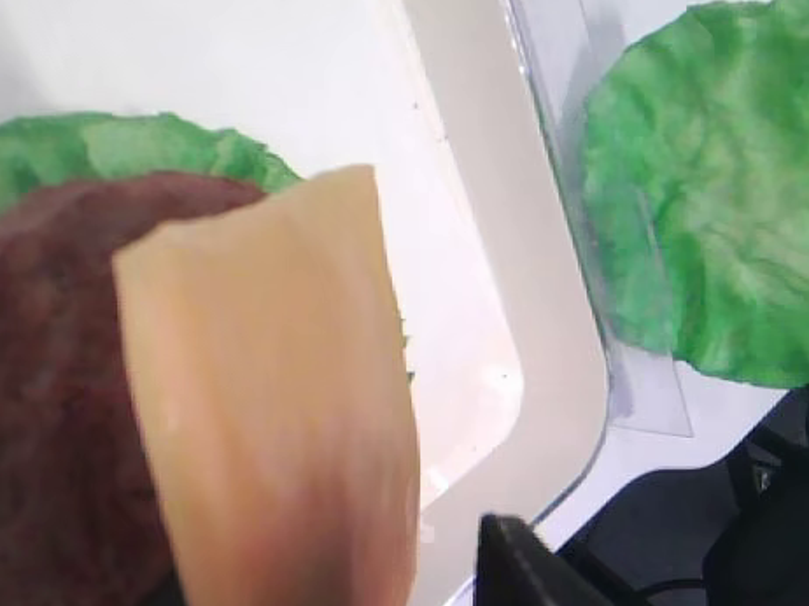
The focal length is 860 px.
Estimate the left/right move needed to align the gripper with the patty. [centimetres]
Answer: 5.3 centimeters to the left
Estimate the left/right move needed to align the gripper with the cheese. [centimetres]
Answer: 1.2 centimeters to the left
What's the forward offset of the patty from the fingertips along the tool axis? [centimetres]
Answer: 1.0 centimeters
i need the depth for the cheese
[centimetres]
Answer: 8.8 centimeters
